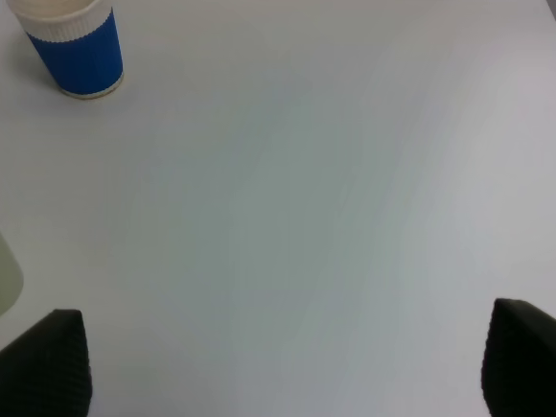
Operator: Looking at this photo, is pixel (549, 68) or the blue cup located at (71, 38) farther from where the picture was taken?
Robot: pixel (549, 68)
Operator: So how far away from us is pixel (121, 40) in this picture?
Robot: Looks like 53.4cm.
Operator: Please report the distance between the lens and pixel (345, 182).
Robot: It's about 43.2cm away.
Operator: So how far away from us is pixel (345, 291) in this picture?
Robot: Estimated at 37.7cm.
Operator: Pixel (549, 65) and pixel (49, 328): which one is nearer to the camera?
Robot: Pixel (49, 328), I think.
